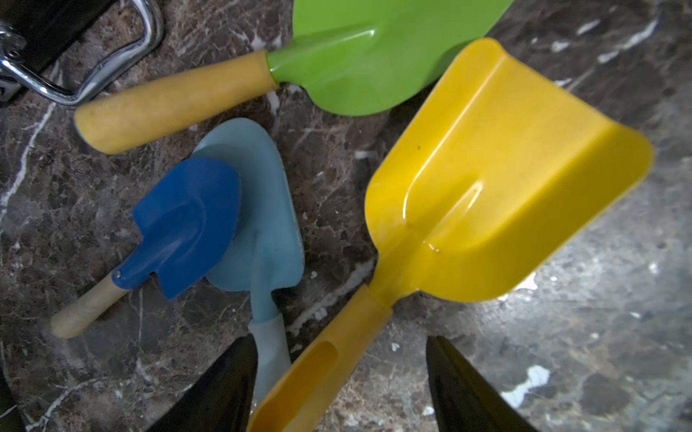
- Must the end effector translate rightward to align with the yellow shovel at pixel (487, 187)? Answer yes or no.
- yes
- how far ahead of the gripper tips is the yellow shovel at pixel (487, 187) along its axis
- The along-axis distance from the fingertips to the yellow shovel at pixel (487, 187) works out to 0.031 m.
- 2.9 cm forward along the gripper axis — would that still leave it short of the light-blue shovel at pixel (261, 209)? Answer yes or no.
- yes
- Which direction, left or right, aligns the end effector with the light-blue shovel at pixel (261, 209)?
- Relative to the end effector, the light-blue shovel at pixel (261, 209) falls on the left.
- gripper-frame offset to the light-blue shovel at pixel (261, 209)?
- The hand-frame displacement from the fingertips to the light-blue shovel at pixel (261, 209) is 0.039 m to the left, 0.033 m up and 0.046 m forward.
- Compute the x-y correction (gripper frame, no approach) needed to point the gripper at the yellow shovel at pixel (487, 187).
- In gripper coordinates, pointing the fingers straight at the yellow shovel at pixel (487, 187) calls for a shift of 0.061 m to the right and 0.050 m up.
